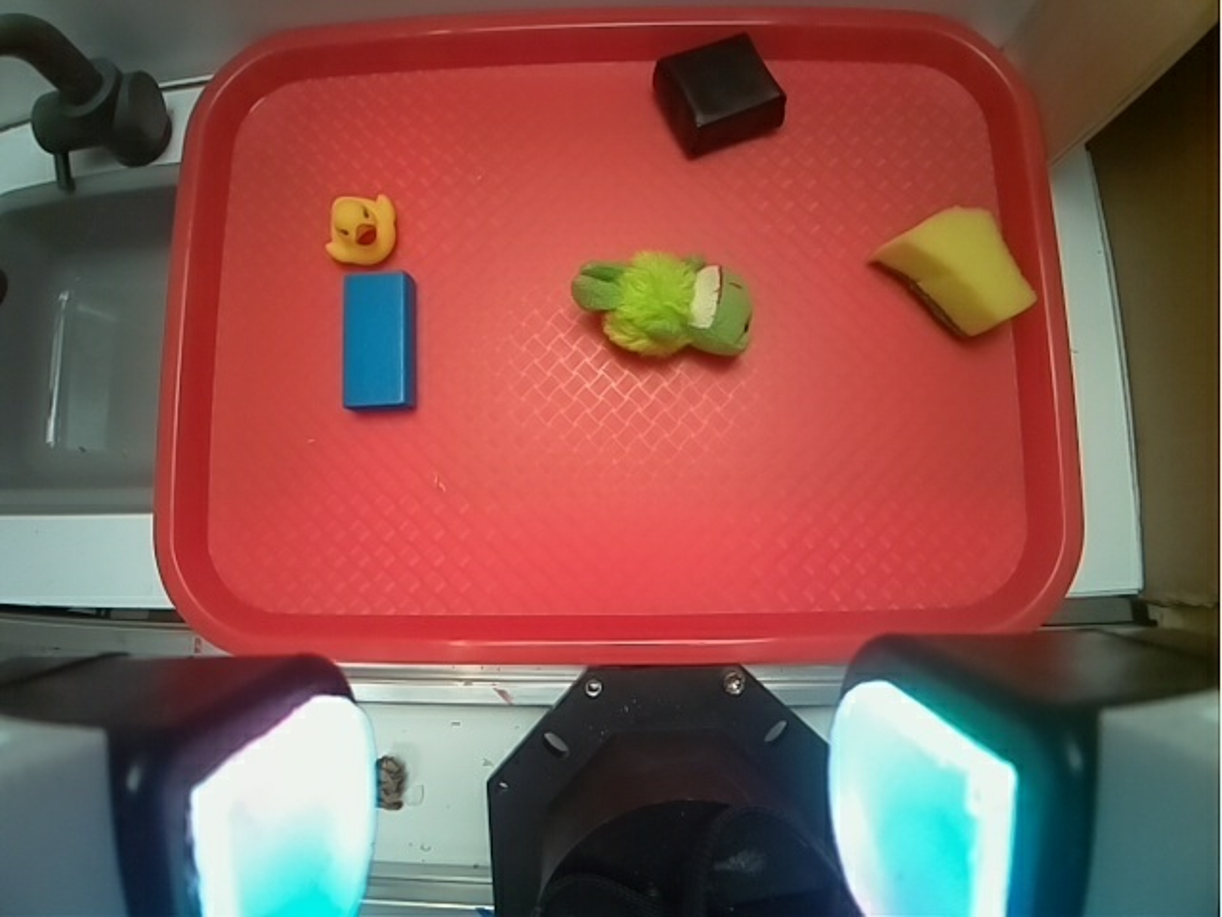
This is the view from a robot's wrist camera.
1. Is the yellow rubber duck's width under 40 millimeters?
Yes.
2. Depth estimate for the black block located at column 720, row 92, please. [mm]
Estimated at 276 millimeters.
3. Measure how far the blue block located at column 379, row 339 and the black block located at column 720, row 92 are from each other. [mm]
My estimate is 191 millimeters.
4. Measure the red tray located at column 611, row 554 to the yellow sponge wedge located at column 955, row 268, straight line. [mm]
About 190 millimeters, straight-line.
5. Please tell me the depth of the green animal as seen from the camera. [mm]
Looks like 256 millimeters.
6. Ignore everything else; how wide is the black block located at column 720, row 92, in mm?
About 51 millimeters across.
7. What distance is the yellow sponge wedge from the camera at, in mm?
Close to 255 millimeters.
